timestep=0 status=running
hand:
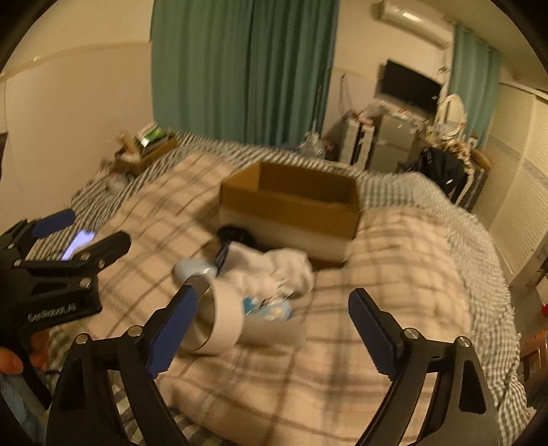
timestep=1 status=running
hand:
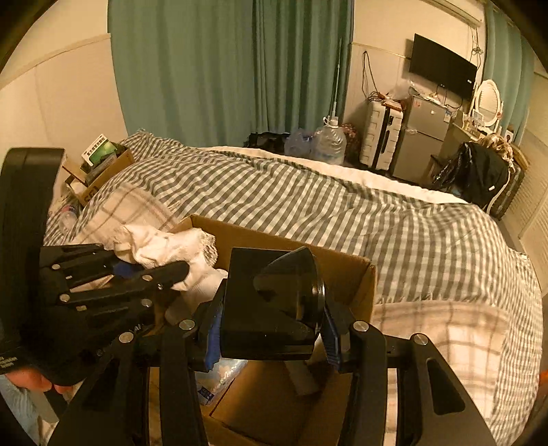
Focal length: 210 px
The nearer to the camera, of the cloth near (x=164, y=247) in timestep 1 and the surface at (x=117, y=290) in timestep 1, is the surface at (x=117, y=290) in timestep 1.
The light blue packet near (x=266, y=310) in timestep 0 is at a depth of 0.220 m.
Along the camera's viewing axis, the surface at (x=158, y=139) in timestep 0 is 0.596 m out.
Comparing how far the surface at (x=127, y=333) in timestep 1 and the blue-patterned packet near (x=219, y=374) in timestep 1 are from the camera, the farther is the blue-patterned packet near (x=219, y=374) in timestep 1.
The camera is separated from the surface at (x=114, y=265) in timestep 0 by 0.215 m.
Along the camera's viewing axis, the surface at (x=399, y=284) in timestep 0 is 0.239 m out.
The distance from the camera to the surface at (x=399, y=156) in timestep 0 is 1.792 m.
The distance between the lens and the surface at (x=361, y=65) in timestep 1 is 1.390 m.
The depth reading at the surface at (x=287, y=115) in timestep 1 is 2.022 m.
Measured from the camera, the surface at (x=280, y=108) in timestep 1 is 1.979 m away.
